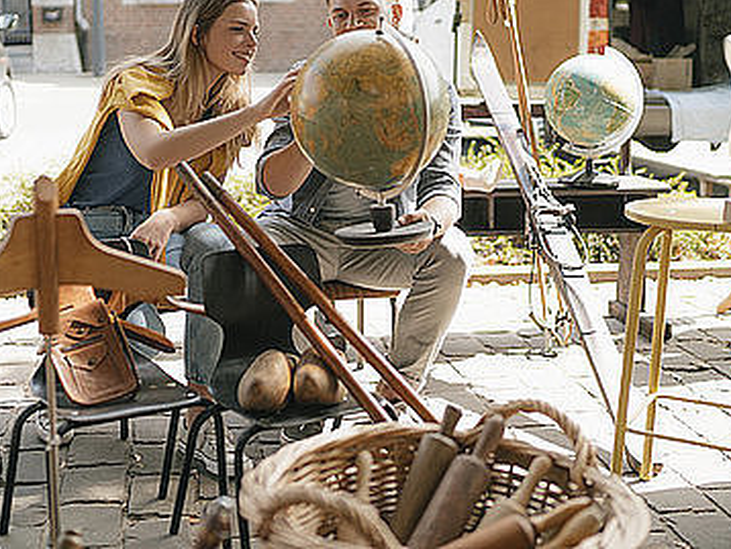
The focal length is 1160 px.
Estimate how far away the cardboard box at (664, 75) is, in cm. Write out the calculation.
Edges: (637, 69), (692, 69)
True size ~ 36.8 cm
Size in pixels = 692 - 637 = 55 px
Depth = focal length * true size / size in pixels = 1160 * 36.8 / 55 = 776.1 cm
